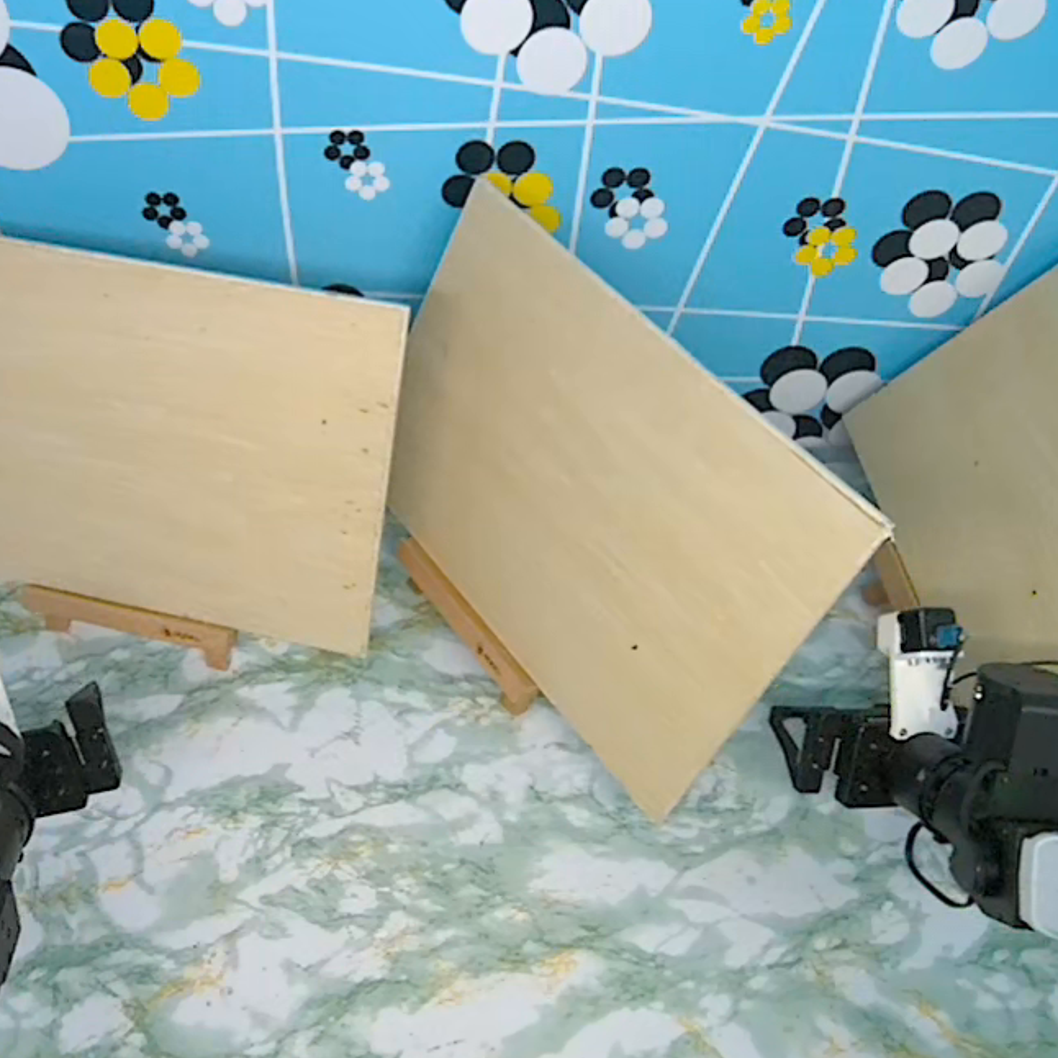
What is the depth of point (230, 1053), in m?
0.863
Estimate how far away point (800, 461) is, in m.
0.791
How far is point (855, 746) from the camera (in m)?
0.848
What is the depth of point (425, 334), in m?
1.044
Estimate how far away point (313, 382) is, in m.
0.894
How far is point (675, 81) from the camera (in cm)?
97.3
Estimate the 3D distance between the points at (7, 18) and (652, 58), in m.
0.504
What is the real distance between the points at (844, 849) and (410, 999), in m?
0.368
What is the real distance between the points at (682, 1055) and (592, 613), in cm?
32.5
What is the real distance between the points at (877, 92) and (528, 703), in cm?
57.4
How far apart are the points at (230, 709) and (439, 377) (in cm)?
33.8
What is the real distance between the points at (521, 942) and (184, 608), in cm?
39.3
